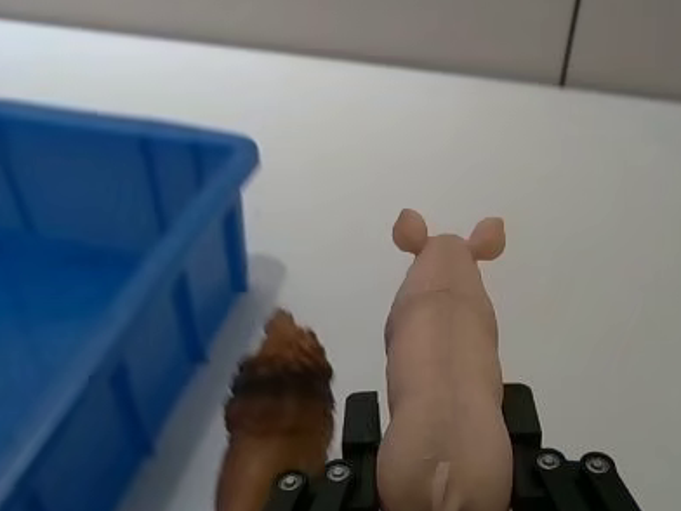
- how far away is the box wall at column 56, row 256 from the pink doll at column 445, row 378
(in m)
= 0.267
- Estimate, in the real 3D scene, the distance from point column 680, row 379 to point column 94, row 320. (in m)
= 0.269
- What depth does the camera see the pink doll at column 445, row 378 at? (in m)
= 0.154
